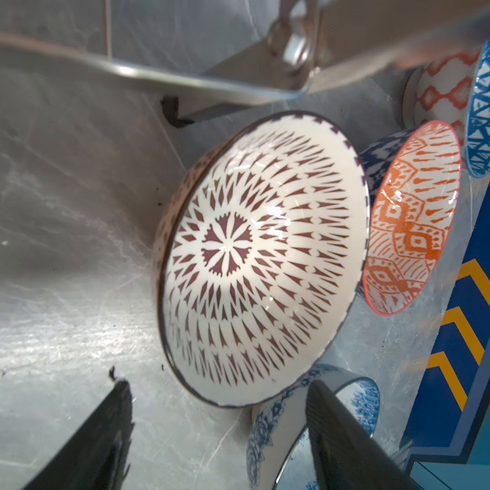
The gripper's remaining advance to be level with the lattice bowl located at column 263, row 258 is 3 in.
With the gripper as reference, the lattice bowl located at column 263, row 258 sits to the right.
